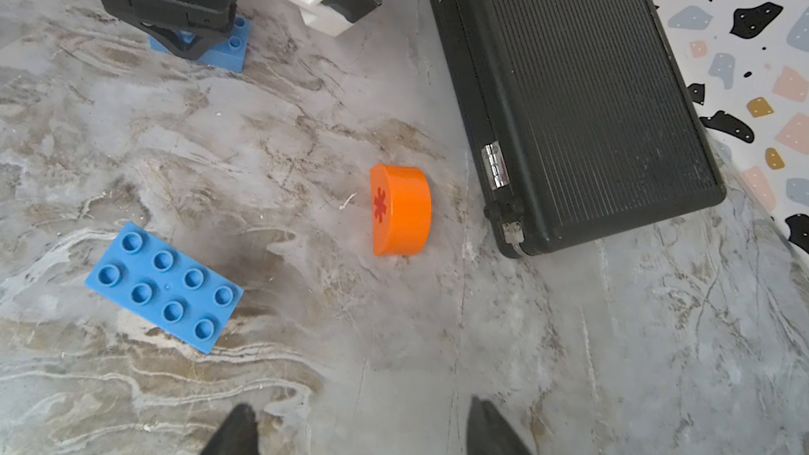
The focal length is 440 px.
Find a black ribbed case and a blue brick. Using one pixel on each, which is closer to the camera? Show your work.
Black ribbed case: at (588, 142), depth: about 34.4 cm
Blue brick: at (143, 276), depth: about 20.6 cm
Compare the depths: 20.6 < 34.4
Closer: blue brick
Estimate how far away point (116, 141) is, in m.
0.289
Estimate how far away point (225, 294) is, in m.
0.215
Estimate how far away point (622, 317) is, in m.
0.394
